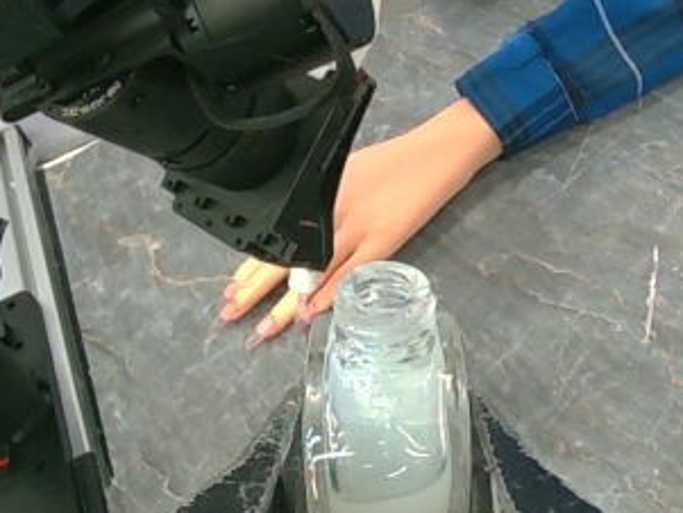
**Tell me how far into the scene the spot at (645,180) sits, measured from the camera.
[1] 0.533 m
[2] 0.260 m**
[1] 0.533 m

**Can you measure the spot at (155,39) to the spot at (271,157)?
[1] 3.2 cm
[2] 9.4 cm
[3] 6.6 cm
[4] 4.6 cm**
[2] 9.4 cm

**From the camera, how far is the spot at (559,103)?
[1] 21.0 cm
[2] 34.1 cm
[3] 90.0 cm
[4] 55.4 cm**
[4] 55.4 cm

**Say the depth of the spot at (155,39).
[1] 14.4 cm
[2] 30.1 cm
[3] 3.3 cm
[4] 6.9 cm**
[2] 30.1 cm

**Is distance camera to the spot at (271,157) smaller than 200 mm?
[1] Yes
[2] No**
[2] No

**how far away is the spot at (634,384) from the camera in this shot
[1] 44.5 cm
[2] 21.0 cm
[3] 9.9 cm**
[1] 44.5 cm

